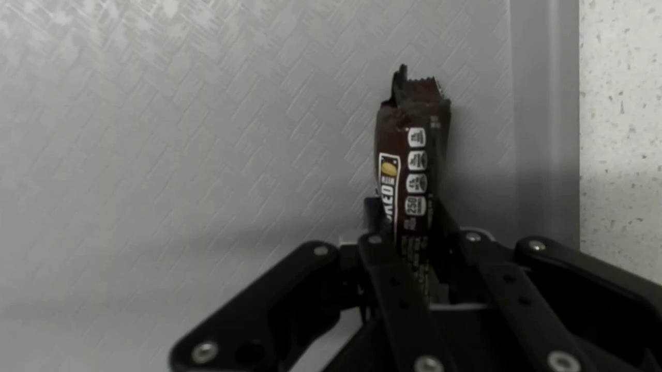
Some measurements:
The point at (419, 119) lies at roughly 0.131 metres from the camera.
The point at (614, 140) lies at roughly 0.176 metres from the camera.
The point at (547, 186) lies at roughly 0.163 metres from the camera.
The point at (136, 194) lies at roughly 0.169 metres from the camera.
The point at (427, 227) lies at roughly 0.141 metres from the camera.
